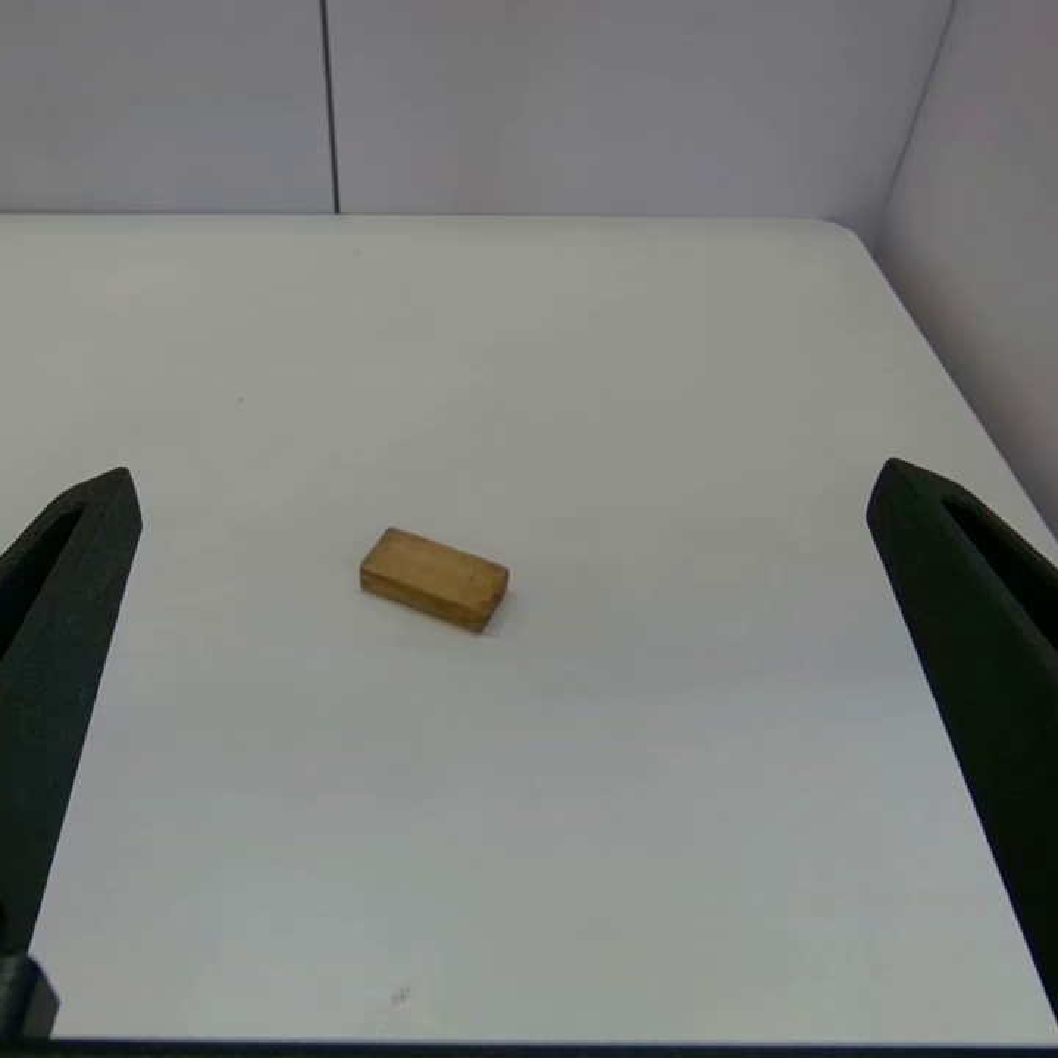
Q1. Give your best guess for how wide the rectangular block is.
A1. 3.4 cm

Q2. Length of the rectangular block?
A2. 6.7 cm

Q3. what depth is the rectangular block at
A3. 43.5 cm

